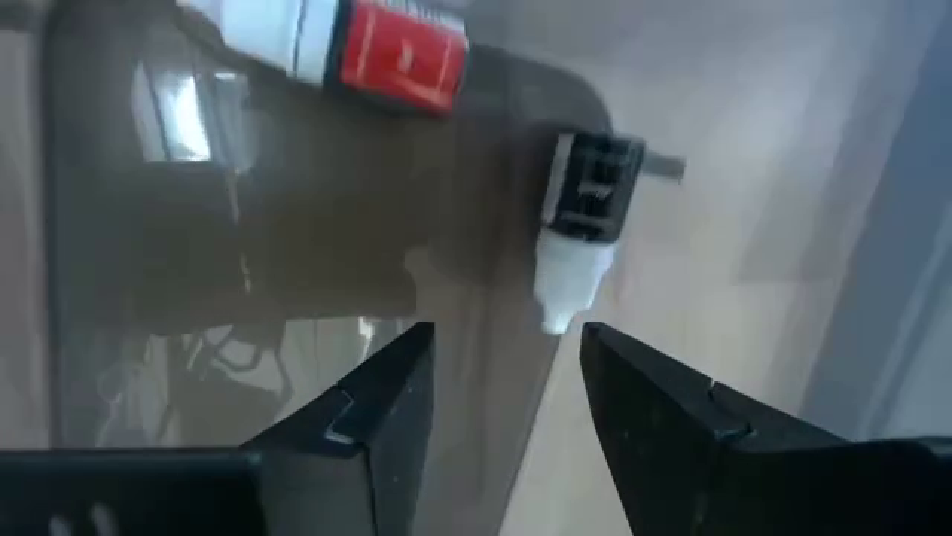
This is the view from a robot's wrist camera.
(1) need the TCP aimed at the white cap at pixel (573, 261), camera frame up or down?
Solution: up
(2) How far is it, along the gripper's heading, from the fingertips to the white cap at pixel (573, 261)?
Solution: 0.012 m
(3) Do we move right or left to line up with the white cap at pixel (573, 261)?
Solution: right
